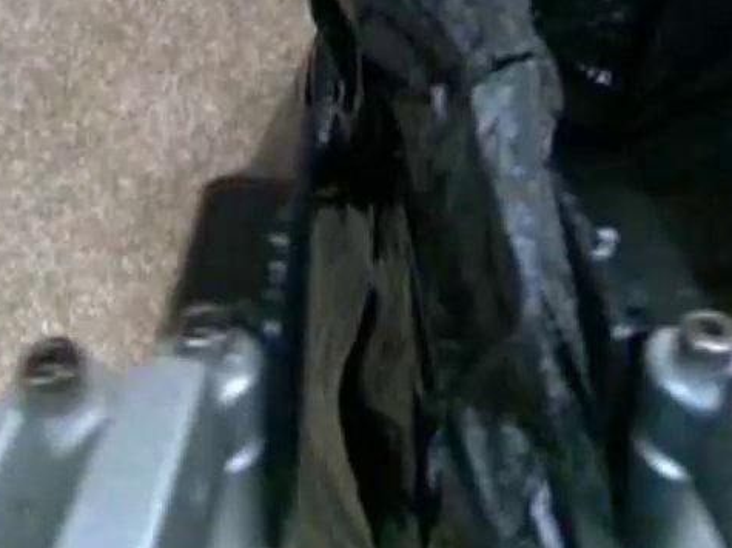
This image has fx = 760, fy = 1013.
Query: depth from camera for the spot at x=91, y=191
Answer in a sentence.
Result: The range from the camera to the spot at x=91, y=191 is 31.6 cm.
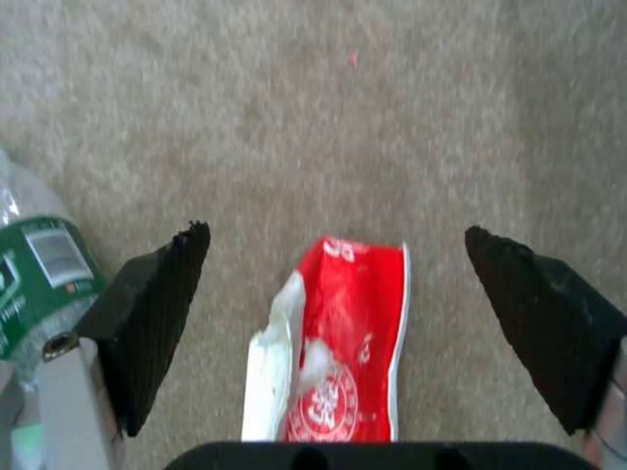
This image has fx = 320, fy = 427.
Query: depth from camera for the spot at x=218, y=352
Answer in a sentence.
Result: The range from the camera to the spot at x=218, y=352 is 21.4 cm.
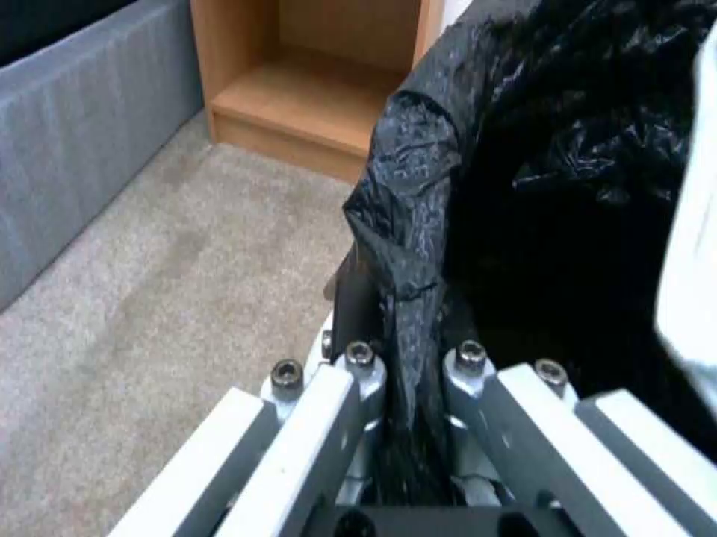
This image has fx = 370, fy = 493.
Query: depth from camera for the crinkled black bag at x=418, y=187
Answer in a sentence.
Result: The range from the camera to the crinkled black bag at x=418, y=187 is 12.0 cm.
